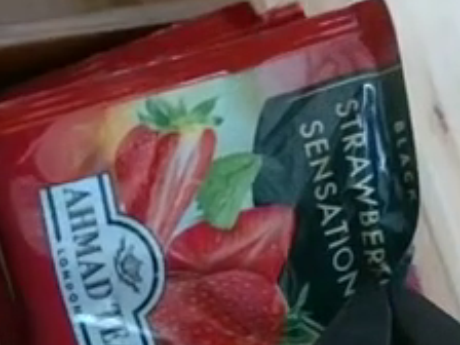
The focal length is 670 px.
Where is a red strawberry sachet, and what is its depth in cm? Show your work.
Pixel: (200, 179)
Opposite edges: (17, 290), (417, 190)
Span in pixels = sqrt((417 - 17)^2 + (290 - 190)^2) = 412 px
True span ≈ 7.0 cm
Distance from the camera = focal length * true span / span in pixels = 670 * 7.0 / 412 = 11.4 cm
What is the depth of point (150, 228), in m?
0.114
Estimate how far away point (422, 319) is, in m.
0.092
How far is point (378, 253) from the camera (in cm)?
11.8
